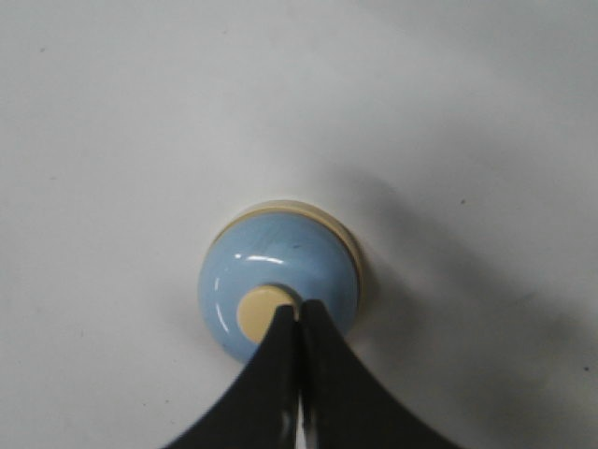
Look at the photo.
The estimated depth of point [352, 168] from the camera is 180 mm.
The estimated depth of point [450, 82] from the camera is 172 mm.
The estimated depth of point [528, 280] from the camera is 178 mm.
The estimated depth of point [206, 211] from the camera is 188 mm.
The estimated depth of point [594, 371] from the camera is 180 mm.
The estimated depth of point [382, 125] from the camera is 176 mm.
